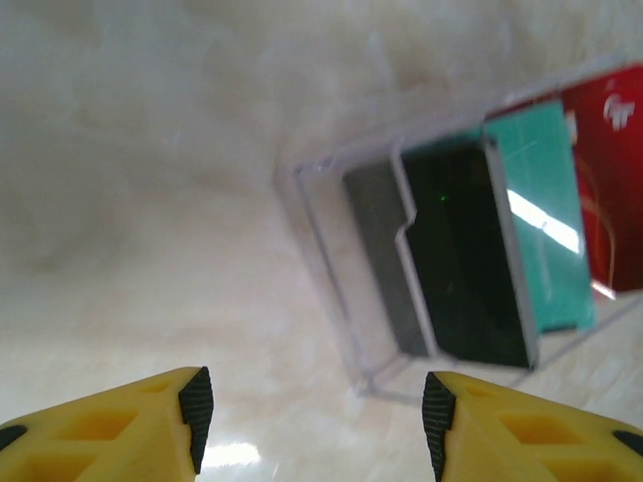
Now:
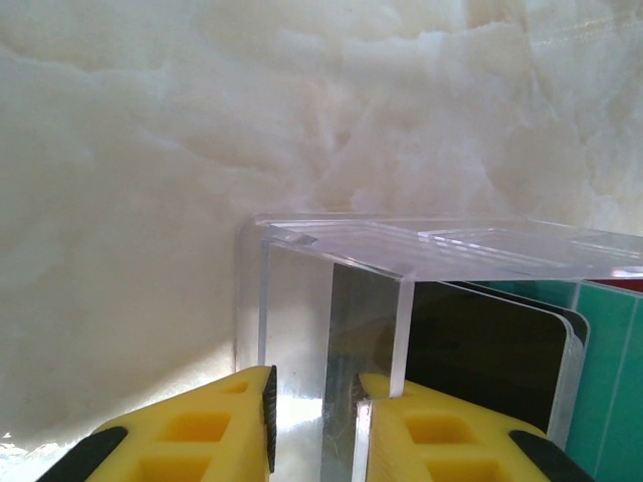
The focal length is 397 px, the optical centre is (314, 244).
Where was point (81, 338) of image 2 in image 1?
[119, 311]
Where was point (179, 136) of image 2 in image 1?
[186, 174]
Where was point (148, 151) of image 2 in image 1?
[165, 184]
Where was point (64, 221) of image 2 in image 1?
[111, 230]
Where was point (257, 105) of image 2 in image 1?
[239, 153]
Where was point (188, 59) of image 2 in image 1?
[191, 125]
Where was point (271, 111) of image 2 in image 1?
[249, 156]
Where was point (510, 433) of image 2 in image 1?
on the gripper
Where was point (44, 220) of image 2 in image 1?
[99, 229]
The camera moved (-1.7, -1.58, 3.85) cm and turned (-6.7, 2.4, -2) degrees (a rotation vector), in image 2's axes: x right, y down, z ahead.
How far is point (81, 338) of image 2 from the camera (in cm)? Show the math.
In image 1: (119, 311)
Lens distortion: small
Corrected for the turn = (119, 311) rotated by (6.7, -2.4, 2) degrees = (99, 258)
Shift in y = 258 - 338 = -80 px
Pixels from centre = 258 - 244 = 14 px
Depth = (focal length * move down - pixels from centre * move ahead) / shift = (397 * (-1.58) - 14 * 3.85) / (-80) = (-627.26 - 53.9) / (-80) = -681.16 / (-80) = 8.5 cm
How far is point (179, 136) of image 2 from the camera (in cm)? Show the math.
In image 1: (186, 174)
Lens distortion: small
Corrected for the turn = (186, 174) rotated by (6.7, -2.4, 2) degrees = (167, 118)
Shift in y = 118 - 136 = -18 px
Pixels from centre = 118 - 244 = -126 px
Depth = (focal length * move down - pixels from centre * move ahead) / shift = (397 * (-1.58) - (-126) * 3.85) / (-18) = (-627.26 - (-485.1)) / (-18) = -142.16 / (-18) = 7.9 cm
